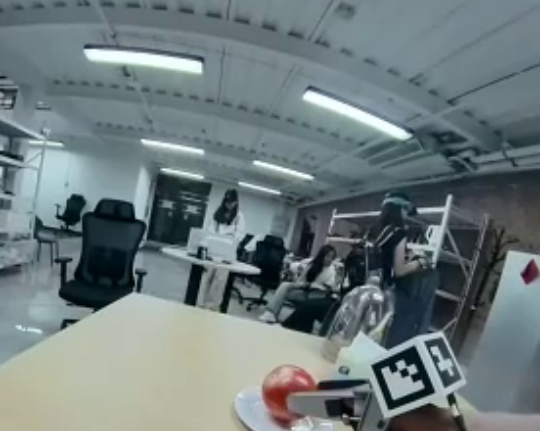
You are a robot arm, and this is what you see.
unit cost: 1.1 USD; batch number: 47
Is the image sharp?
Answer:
No, the image is rather soft and blurry, especially in the background.
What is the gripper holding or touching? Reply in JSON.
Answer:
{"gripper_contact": "red round fruit"}
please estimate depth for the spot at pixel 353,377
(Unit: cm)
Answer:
54
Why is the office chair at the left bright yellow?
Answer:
The office chair at the left is black, not bright yellow.
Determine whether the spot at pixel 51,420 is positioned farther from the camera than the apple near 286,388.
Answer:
no
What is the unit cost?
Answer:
The unit cost is 1.1 USD.
